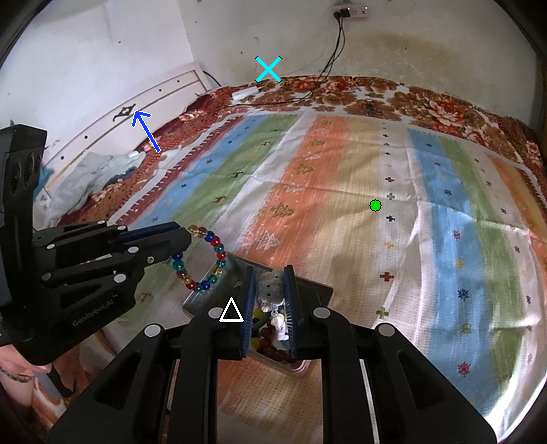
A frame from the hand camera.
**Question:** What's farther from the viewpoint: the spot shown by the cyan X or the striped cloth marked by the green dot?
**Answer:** The spot shown by the cyan X

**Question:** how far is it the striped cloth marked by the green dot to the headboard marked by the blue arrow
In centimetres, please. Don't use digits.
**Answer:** One hundred ten centimetres

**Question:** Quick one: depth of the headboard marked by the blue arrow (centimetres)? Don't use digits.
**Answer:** Seventy-eight centimetres

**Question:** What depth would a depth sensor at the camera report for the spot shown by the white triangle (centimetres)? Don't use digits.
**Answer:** Eight centimetres

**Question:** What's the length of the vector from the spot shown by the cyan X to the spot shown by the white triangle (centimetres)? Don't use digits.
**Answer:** One hundred twenty-three centimetres

